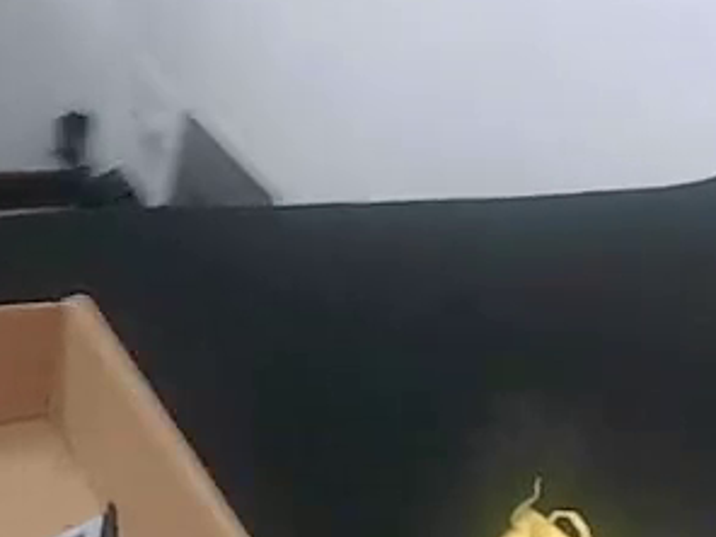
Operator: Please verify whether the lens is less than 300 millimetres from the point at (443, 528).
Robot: No
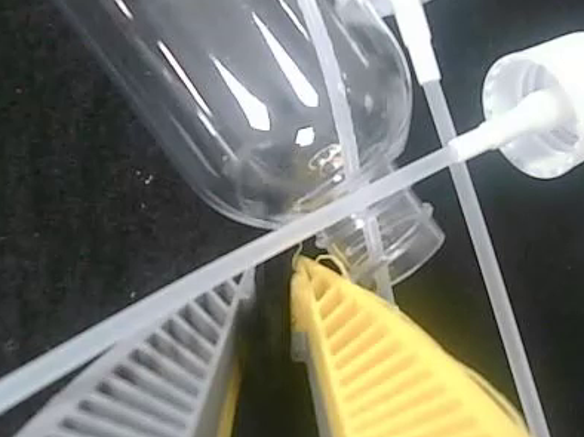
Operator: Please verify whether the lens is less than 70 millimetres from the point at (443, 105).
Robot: No
